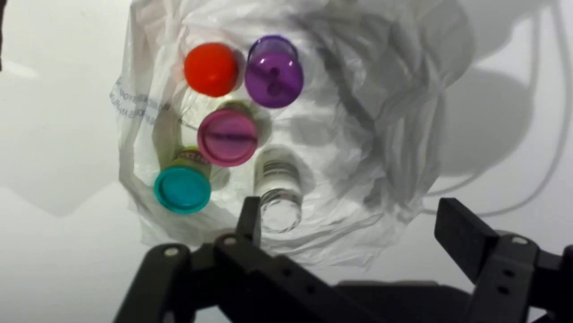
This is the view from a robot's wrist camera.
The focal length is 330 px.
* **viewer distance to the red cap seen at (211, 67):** 26.2 cm
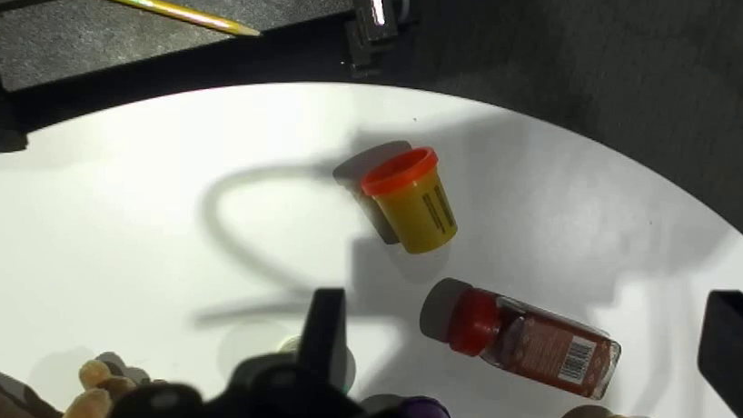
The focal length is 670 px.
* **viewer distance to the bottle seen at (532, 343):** 43.5 cm
